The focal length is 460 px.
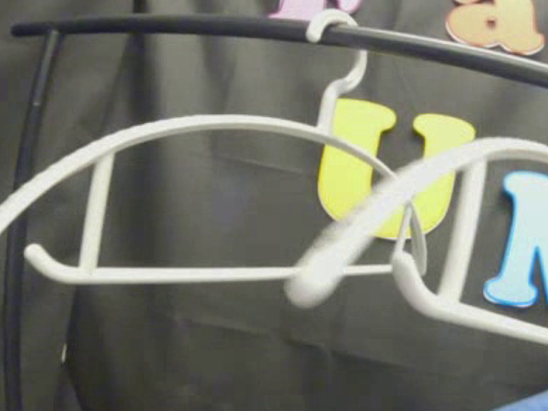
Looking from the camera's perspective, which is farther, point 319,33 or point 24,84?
point 24,84

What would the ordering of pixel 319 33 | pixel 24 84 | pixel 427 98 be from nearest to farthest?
pixel 319 33 < pixel 24 84 < pixel 427 98

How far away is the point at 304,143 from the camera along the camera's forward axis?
3.223 ft

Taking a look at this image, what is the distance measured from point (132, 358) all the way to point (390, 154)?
0.742 meters

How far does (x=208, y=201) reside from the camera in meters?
0.949

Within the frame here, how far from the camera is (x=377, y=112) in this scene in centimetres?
95.9

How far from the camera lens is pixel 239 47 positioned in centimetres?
102.1

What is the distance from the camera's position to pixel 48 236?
0.852 meters

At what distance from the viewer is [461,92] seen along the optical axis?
3.036 ft

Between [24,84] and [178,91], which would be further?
[178,91]

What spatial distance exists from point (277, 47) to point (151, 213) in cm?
53.1

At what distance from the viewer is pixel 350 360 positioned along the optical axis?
824 mm

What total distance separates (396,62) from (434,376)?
770 millimetres

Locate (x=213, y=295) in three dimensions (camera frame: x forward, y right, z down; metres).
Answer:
(0.866, -0.117, 0.202)

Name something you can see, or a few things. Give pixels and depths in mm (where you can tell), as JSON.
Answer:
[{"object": "white hangers", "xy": [206, 198]}, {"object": "black rail", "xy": [434, 52], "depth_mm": 254}, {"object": "black upright post", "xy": [14, 305]}]

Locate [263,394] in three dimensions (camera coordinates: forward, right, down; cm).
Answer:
(82.6, -1.5, 42.6)

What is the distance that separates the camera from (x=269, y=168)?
0.968 metres

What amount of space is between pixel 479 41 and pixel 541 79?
2.717 feet
